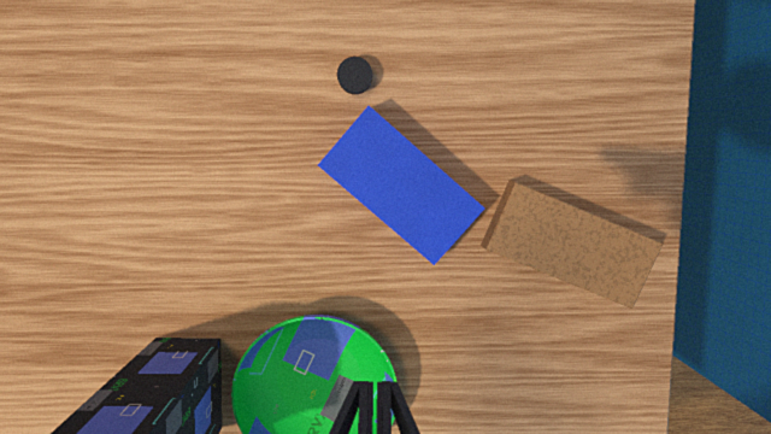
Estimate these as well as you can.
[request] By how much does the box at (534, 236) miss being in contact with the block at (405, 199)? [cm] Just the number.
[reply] 1.3
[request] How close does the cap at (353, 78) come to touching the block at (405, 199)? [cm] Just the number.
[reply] 1.0
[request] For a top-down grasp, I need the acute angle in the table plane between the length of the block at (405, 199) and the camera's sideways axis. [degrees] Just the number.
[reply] 41
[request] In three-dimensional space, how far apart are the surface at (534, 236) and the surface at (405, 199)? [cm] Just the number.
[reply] 8.5
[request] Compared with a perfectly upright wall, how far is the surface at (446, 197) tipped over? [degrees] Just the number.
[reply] 90
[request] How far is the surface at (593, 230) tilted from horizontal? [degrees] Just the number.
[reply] 0
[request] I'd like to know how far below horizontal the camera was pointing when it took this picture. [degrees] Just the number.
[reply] 82
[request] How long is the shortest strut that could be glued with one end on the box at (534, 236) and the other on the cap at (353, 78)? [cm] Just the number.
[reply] 10.7
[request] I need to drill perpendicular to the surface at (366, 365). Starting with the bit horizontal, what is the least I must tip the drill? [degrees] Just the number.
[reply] 59
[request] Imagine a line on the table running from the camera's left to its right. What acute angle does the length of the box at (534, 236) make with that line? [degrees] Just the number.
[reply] 22
